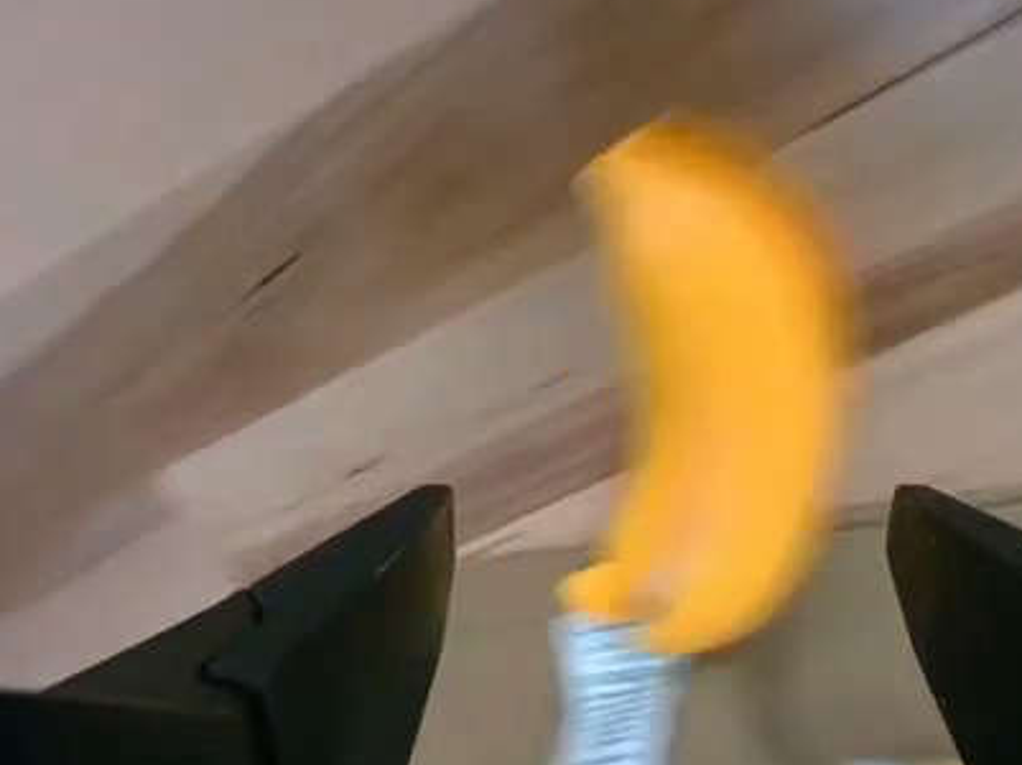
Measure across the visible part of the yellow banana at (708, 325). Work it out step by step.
True size ≈ 9.7 cm
Opposite edges: (694, 650), (717, 133)
Size in the image = √((717 − 694)² + (650 − 133)²) = 518 px
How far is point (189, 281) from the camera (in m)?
0.158
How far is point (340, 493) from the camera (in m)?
0.174
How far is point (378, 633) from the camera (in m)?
0.078
